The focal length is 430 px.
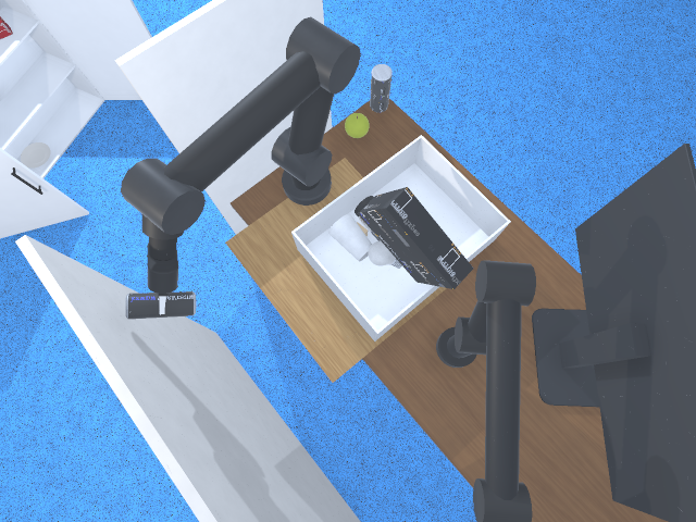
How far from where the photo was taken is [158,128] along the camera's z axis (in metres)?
2.176

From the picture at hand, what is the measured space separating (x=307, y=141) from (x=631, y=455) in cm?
86.9

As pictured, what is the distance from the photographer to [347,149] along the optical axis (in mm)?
1180

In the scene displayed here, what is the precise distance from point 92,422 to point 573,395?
5.775 ft

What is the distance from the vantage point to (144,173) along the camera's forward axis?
0.749 meters

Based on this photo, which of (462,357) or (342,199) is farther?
(342,199)

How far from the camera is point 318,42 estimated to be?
0.781 metres

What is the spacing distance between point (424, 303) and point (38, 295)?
1.788 meters

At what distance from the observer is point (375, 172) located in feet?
3.360

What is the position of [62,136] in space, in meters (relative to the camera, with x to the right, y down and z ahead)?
(-1.435, -0.626, 2.158)

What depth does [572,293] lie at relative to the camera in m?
1.047

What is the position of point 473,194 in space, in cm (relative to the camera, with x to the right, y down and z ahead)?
(29.8, -15.9, 102.0)

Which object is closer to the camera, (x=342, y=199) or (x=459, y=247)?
(x=342, y=199)

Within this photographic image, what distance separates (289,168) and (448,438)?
2.314 feet

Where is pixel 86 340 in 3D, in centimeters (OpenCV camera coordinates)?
(-43.2, 13.2, 71.0)

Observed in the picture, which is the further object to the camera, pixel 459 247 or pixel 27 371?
pixel 27 371

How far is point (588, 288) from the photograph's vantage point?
36.52 inches

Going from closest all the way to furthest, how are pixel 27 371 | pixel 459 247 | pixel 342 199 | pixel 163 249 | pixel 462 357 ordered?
pixel 163 249, pixel 462 357, pixel 342 199, pixel 459 247, pixel 27 371

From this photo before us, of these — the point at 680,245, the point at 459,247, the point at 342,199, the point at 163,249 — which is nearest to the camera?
the point at 680,245

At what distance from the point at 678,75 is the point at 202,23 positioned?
2445mm

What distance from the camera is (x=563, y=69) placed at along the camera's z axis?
7.431 feet

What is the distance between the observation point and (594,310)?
35.58 inches

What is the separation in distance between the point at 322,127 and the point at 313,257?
0.923ft
